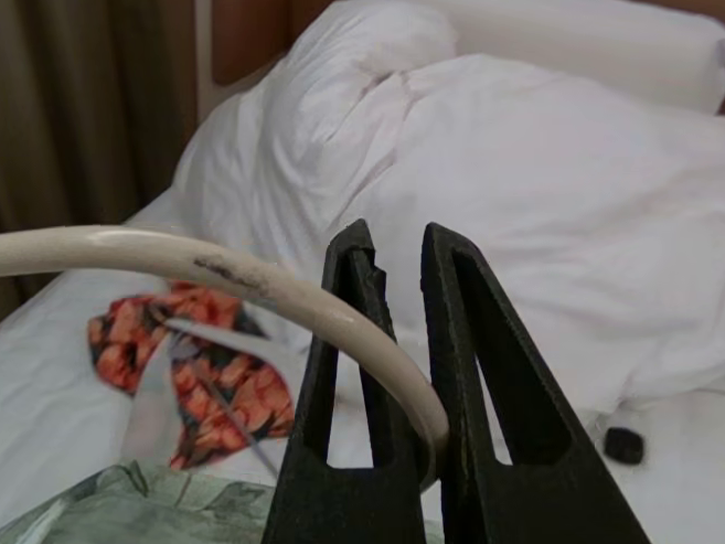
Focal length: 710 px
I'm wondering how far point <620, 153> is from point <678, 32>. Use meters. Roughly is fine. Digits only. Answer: 0.4
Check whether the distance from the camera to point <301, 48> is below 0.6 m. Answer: nope
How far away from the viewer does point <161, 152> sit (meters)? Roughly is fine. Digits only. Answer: 2.3
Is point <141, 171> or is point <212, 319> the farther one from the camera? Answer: point <141, 171>
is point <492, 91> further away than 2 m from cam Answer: nope
